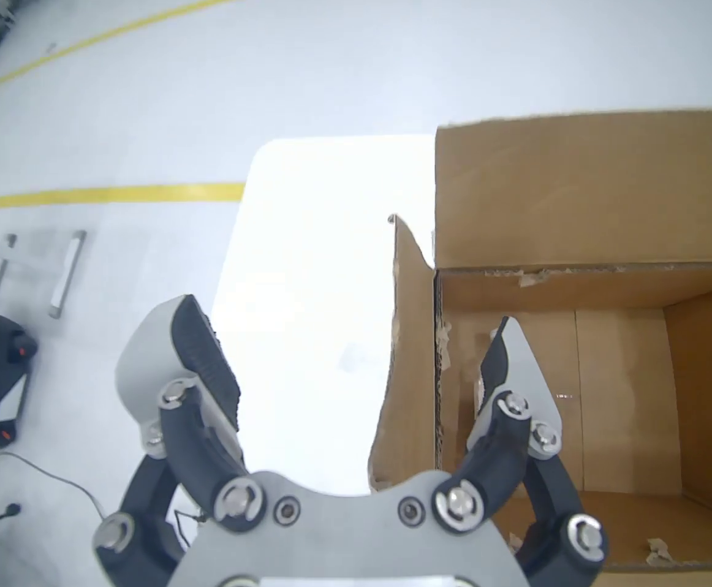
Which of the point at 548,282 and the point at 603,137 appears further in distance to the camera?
the point at 548,282

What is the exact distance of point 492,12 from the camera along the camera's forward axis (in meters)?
1.28

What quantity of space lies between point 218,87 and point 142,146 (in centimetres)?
52.9

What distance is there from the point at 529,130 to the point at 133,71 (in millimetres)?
2580

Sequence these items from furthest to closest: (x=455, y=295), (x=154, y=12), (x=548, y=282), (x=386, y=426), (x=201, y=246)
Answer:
(x=154, y=12) > (x=201, y=246) > (x=455, y=295) > (x=548, y=282) > (x=386, y=426)

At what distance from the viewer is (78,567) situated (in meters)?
1.06

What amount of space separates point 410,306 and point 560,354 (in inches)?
11.92

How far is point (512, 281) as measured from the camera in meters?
0.29

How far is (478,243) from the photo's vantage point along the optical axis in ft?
0.83

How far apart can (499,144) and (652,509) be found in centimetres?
39.2

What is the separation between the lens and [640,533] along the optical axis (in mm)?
217

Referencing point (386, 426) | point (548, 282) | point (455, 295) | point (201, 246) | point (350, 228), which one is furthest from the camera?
point (201, 246)

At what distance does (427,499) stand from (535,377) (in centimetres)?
5.8

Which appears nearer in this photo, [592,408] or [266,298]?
[592,408]

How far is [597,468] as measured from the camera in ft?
1.07

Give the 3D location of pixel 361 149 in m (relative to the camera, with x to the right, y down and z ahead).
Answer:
(0.010, -0.250, 0.515)

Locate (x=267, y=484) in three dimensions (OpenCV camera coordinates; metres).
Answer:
(-0.019, 0.042, 0.061)

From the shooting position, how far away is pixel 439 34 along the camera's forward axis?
1.31 meters

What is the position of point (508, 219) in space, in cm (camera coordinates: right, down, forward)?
(12.0, -5.8, 23.2)

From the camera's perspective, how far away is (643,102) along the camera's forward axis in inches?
40.73

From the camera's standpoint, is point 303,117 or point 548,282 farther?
point 303,117

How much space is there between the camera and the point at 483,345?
0.39 m

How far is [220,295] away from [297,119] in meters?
1.18
